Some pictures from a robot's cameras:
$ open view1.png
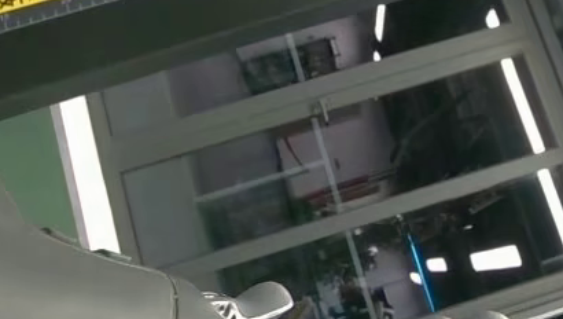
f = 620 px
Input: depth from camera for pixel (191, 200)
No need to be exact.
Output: 11 feet
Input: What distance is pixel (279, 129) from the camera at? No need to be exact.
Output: 11 feet
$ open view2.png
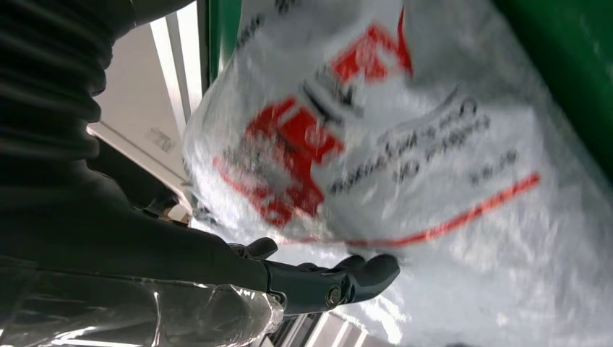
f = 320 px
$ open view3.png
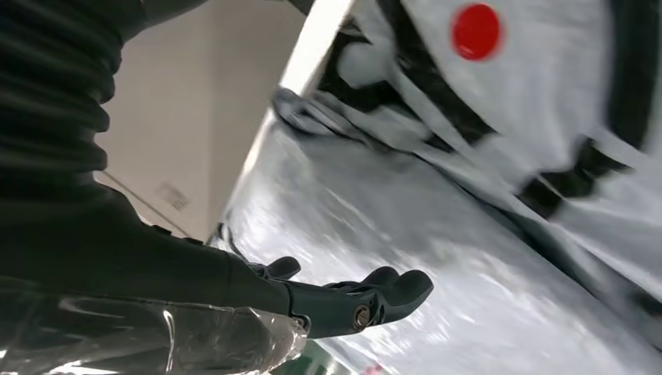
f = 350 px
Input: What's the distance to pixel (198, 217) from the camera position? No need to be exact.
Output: 2 feet
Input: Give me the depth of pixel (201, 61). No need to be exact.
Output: 3 feet
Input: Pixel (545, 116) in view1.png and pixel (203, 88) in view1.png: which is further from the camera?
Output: pixel (203, 88) in view1.png
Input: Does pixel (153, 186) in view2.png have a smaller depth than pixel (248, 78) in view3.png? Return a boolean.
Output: true
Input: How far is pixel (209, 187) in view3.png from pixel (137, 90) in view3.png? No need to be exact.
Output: 1 foot
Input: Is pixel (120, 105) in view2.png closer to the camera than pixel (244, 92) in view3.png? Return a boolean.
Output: true
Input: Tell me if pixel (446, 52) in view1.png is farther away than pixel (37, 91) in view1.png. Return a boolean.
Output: true
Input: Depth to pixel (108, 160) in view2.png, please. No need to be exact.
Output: 2 feet
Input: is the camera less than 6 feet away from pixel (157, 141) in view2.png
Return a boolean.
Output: true
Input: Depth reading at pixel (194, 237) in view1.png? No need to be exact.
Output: 11 feet
